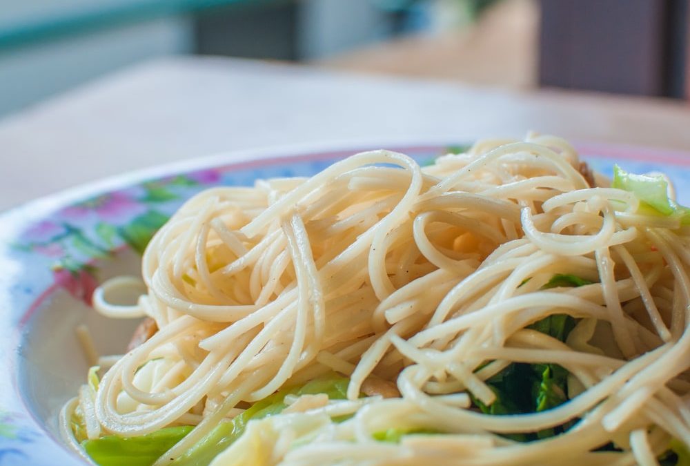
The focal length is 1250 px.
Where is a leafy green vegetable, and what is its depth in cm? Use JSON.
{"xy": [535, 376], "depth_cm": 27.9}
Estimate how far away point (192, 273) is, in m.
0.315
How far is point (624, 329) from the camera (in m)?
0.280
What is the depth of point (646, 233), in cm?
29.4
